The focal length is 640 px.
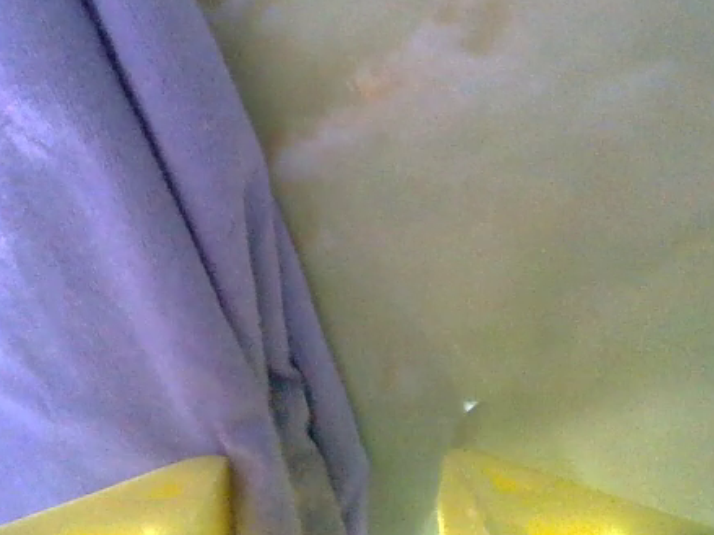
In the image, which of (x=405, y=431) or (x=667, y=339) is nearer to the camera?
(x=667, y=339)

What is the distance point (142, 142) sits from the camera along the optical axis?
8.9 cm

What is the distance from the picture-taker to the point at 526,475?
83 millimetres

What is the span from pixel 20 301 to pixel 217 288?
44 mm

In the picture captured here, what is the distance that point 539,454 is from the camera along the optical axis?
90 millimetres

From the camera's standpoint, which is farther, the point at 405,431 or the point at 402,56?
the point at 405,431

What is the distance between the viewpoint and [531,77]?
72 millimetres

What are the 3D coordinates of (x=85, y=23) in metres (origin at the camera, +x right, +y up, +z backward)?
(-0.039, 0.035, -0.087)

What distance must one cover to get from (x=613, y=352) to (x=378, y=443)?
0.135 ft

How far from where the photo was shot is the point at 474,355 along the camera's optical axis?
0.293 ft

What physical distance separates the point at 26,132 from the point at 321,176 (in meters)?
0.047

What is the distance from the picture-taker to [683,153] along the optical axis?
0.068 metres

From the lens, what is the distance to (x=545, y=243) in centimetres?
7.8

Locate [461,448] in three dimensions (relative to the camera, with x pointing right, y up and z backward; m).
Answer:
(0.015, -0.027, -0.096)

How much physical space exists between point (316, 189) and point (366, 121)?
0.013 meters

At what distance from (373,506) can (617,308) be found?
0.056 meters

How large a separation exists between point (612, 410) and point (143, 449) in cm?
7.4

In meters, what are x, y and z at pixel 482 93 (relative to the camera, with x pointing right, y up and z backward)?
(0.015, 0.021, -0.075)

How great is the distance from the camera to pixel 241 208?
0.295ft

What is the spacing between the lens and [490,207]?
3.15 inches

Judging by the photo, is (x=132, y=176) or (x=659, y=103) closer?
(x=659, y=103)

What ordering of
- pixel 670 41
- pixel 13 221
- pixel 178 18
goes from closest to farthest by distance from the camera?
pixel 670 41, pixel 178 18, pixel 13 221

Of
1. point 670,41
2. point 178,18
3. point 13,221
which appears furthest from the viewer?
point 13,221
